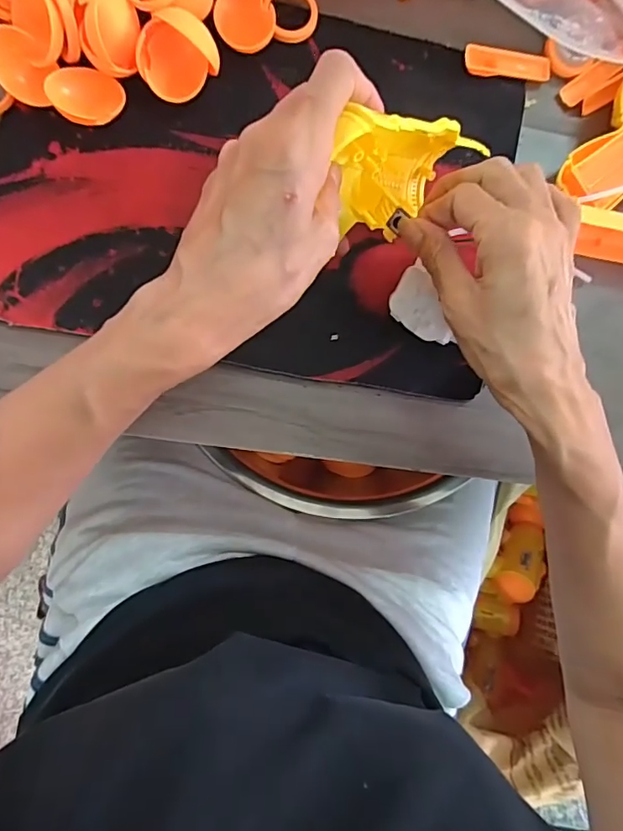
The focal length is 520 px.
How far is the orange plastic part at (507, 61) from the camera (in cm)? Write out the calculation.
Edges: (464, 58), (550, 71)
Real size ≈ 5.8 cm
Apparent size = √((550 − 464)² + (71 − 58)²) = 87 px
Depth = focal length × real size / apparent size = 520 × 5.8 / 87 = 34.7 cm
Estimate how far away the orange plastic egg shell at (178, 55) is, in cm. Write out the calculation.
Edges: (176, 6), (176, 104)
Real size ≈ 5.8 cm
Apparent size = 104 − 6 = 98 px
Depth = focal length × real size / apparent size = 520 × 5.8 / 98 = 30.8 cm
